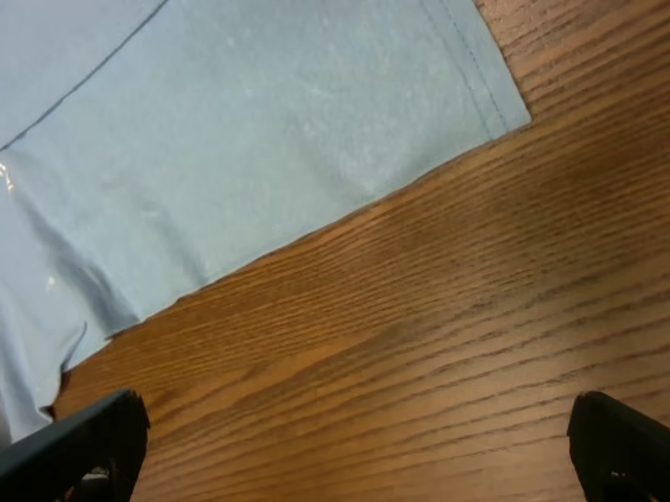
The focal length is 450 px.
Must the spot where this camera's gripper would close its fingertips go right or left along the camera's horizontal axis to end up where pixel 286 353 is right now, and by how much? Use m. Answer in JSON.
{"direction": "left", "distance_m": 0.030}

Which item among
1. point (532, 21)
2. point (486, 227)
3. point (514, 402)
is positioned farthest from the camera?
point (514, 402)

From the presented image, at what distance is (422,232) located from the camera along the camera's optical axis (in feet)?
0.630

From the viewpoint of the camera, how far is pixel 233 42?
194 mm

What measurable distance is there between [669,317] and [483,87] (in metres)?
0.113

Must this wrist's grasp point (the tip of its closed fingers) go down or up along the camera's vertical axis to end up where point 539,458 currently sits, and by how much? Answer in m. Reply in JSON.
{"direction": "down", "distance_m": 0.063}

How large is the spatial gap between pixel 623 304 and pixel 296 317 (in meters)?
0.146

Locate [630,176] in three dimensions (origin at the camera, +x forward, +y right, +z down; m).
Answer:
(0.156, 0.106, -0.027)

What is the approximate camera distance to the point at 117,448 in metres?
0.086

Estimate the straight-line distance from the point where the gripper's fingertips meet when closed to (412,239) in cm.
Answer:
11.1

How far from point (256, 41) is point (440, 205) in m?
0.103

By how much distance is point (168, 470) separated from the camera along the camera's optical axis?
12.38 inches

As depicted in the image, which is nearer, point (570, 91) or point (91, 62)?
point (570, 91)

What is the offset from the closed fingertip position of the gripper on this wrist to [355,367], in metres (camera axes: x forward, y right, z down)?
(0.133, 0.006, 0.024)

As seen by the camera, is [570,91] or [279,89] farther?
[279,89]

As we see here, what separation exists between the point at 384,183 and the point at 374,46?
53 mm

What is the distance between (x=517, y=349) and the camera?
19.4 cm

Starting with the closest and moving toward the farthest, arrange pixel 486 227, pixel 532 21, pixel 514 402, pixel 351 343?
1. pixel 532 21
2. pixel 486 227
3. pixel 514 402
4. pixel 351 343

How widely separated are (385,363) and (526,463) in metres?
0.082

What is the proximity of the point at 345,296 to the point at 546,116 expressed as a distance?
115mm

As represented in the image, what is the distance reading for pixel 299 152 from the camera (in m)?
0.200

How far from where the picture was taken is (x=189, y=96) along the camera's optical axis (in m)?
0.211

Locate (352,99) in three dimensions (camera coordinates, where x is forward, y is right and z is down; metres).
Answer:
(0.184, 0.007, -0.062)

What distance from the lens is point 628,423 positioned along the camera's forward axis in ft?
0.242

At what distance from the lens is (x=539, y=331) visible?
0.613ft

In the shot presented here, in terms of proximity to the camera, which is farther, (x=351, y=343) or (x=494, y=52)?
(x=351, y=343)

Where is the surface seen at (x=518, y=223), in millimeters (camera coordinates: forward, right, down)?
(176, 73, -11)
